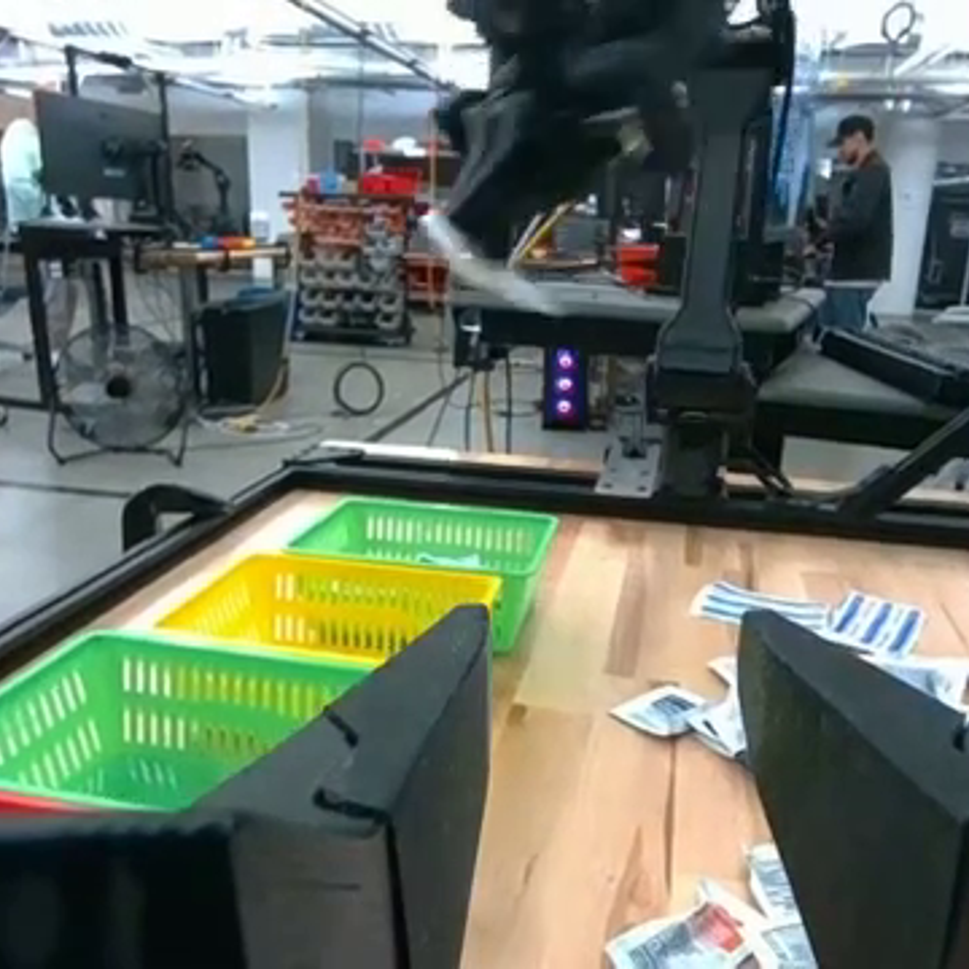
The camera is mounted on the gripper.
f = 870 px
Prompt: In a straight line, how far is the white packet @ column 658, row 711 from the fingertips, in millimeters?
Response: 362 mm

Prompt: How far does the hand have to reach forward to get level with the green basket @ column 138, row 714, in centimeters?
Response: 23.1 cm

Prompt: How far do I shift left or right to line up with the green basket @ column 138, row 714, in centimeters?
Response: 19.2 cm to the left

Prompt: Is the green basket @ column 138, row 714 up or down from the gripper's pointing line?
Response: down

